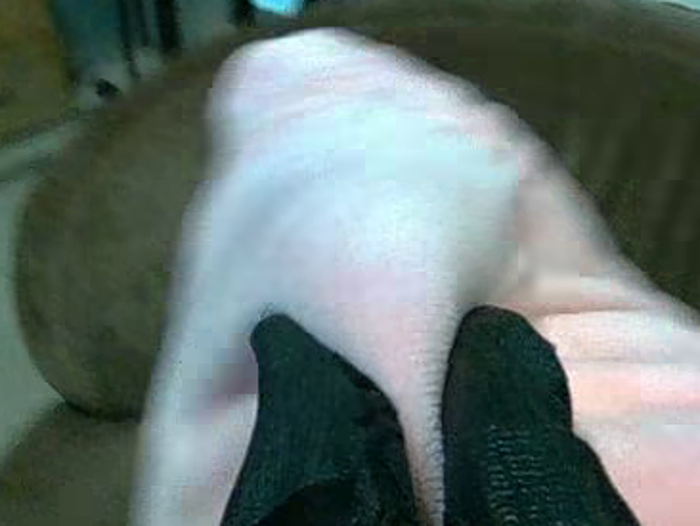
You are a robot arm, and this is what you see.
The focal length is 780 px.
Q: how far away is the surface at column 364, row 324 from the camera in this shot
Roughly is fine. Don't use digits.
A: Eight centimetres
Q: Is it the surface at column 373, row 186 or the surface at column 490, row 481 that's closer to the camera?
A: The surface at column 490, row 481
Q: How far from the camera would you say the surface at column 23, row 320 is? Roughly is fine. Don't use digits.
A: Sixty-nine centimetres
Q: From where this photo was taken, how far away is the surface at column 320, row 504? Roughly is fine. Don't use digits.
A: Six centimetres
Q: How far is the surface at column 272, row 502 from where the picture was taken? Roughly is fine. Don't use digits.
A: Six centimetres
